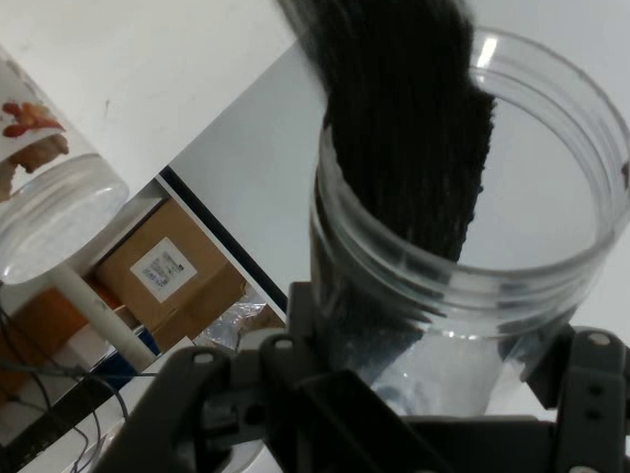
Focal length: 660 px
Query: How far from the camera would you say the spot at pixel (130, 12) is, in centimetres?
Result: about 42.8 cm
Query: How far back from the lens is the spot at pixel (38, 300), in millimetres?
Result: about 1176 mm
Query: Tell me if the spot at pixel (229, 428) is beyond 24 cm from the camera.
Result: no
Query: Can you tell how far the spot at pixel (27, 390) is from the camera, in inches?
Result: about 47.4 in
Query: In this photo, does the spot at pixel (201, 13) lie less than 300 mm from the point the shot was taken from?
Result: no
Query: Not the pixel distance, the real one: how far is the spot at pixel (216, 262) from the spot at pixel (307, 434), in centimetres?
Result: about 119.9 cm
